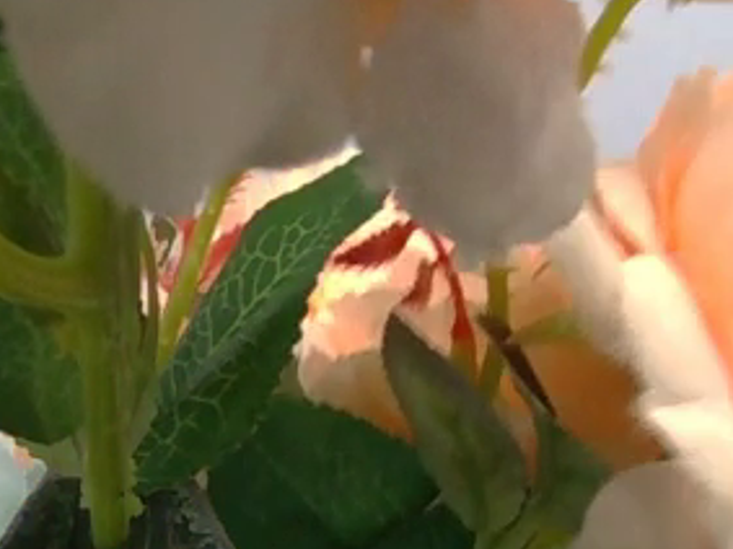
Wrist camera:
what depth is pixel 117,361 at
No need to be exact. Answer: The camera sees pixel 117,361 at a depth of 10 cm.
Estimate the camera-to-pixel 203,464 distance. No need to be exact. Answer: The camera is separated from pixel 203,464 by 12 cm.
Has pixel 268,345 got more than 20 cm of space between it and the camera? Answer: No
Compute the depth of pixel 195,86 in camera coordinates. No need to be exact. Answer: The distance from the camera to pixel 195,86 is 7 cm.
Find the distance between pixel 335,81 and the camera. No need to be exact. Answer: In this image, the depth of pixel 335,81 is roughly 7 cm.
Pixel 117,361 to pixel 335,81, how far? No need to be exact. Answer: Taking depth into account, pixel 117,361 and pixel 335,81 are 4 cm apart.
